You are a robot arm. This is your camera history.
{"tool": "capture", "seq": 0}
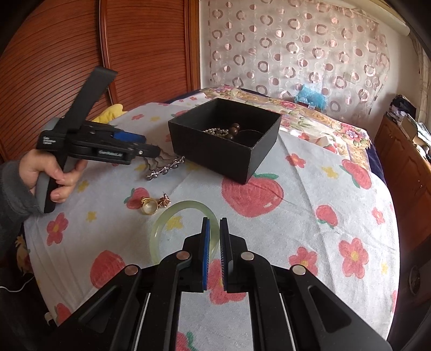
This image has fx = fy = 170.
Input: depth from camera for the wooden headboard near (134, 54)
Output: 0.661 meters.
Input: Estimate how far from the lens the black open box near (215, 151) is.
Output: 0.196 meters.
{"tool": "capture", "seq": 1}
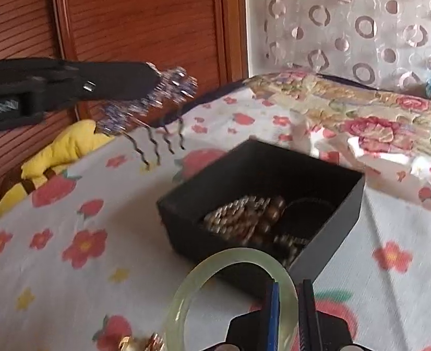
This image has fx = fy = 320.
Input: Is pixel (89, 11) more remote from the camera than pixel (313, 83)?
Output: Nope.
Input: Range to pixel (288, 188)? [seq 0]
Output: 0.201 meters.
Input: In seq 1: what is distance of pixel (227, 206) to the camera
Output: 0.305 meters.
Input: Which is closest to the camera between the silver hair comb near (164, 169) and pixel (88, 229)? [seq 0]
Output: Pixel (88, 229).
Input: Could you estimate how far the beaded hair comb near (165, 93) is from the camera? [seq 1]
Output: 0.162 meters.
